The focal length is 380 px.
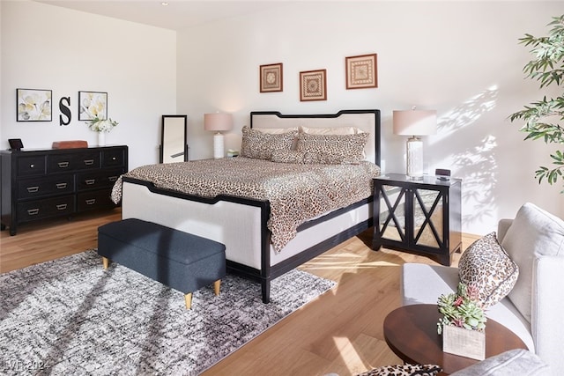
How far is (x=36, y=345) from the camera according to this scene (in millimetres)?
2113

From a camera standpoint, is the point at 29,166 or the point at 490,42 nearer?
the point at 490,42

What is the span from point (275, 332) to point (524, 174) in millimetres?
2912

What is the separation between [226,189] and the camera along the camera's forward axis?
2.90 meters

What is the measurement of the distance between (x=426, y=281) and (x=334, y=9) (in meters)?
3.77

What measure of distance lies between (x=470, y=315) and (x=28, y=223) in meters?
4.83

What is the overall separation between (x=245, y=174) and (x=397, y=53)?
233cm

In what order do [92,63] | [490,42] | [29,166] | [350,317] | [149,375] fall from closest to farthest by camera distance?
[149,375] → [350,317] → [490,42] → [29,166] → [92,63]

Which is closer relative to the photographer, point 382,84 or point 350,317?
point 350,317

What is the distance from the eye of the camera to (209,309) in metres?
2.54

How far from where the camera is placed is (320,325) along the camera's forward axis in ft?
7.79

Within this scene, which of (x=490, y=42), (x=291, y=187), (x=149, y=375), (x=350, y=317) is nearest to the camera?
(x=149, y=375)

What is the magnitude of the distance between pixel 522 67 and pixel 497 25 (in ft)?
1.56

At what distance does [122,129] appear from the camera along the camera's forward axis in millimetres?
5852

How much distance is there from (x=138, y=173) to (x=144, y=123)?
277 cm

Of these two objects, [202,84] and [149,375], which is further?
[202,84]

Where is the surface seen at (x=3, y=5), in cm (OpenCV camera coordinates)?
(-329, -215, 449)

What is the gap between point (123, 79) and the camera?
19.0 feet

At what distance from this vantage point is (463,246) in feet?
12.6

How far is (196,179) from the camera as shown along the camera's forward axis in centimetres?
315

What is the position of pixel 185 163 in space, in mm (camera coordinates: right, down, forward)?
(-1071, -274, 4230)

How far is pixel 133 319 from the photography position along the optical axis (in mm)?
2414

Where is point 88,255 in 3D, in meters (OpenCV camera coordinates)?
(-1.83, 0.64, 3.61)
